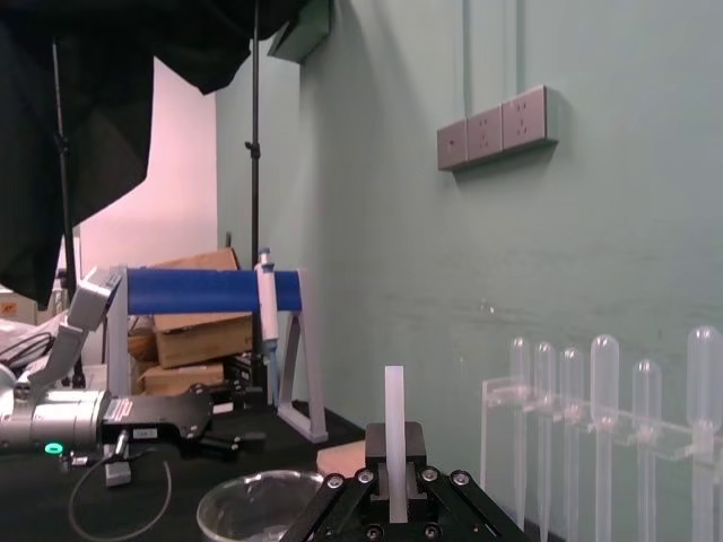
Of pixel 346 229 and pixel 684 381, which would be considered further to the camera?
pixel 346 229

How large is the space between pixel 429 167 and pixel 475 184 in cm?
15.0

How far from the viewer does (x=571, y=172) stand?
2.358 feet

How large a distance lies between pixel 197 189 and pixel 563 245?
2293mm

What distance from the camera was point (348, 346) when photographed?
134.6cm

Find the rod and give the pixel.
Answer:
[395, 420]

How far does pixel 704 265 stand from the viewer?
1.855 feet

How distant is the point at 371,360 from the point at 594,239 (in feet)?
2.34

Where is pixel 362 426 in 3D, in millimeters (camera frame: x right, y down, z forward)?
(-11, 427, 1281)

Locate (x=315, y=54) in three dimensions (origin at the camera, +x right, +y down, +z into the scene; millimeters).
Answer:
(-169, -751, 1485)

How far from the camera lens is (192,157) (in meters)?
2.55

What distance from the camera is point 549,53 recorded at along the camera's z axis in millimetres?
745

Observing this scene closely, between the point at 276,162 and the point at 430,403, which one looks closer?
the point at 430,403

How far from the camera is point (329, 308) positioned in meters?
1.44

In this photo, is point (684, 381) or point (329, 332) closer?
point (684, 381)

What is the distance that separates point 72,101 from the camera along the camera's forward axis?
3.762 ft

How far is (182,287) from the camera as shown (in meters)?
0.64

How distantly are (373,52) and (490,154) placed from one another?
57.9 centimetres
